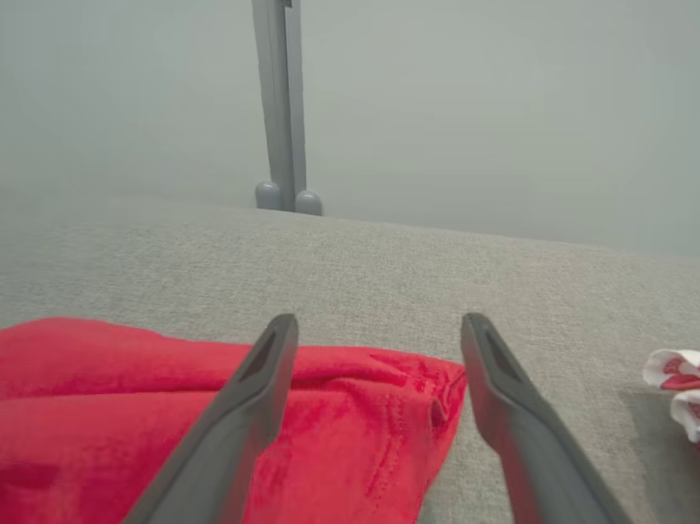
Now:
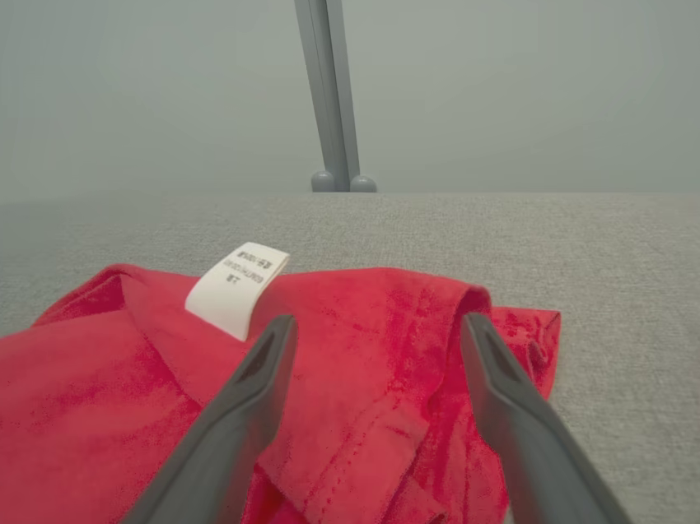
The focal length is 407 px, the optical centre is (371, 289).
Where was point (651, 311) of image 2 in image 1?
[555, 366]
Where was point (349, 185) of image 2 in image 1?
[294, 199]
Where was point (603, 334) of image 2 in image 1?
hidden
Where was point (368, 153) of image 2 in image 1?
[316, 169]
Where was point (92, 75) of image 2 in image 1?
[26, 50]
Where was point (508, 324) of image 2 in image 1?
[419, 373]
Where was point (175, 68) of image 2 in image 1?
[119, 56]
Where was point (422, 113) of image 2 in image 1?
[372, 136]
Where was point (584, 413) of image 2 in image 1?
[480, 469]
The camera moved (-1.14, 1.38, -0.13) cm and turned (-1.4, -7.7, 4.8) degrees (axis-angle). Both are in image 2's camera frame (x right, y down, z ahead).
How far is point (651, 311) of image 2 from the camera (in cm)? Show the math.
Match in image 1: (555, 366)
Lens distortion: small
Corrected for the turn = (555, 366) rotated by (1.4, 7.7, -4.8) degrees = (631, 342)
Parallax in y = 342 - 311 = 31 px
Pixels from centre = 342 - 289 = 53 px
Depth = (focal length · move down - pixels from centre · move ahead) / parallax = (407 · 1.38 - 53 · (-0.13)) / 31 = (561.66 - (-6.89)) / 31 = 568.55 / 31 = 18.3 cm
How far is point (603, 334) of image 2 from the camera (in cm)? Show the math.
Match in image 1: hidden, so can't triangulate
Estimated depth ≈ 17.3 cm
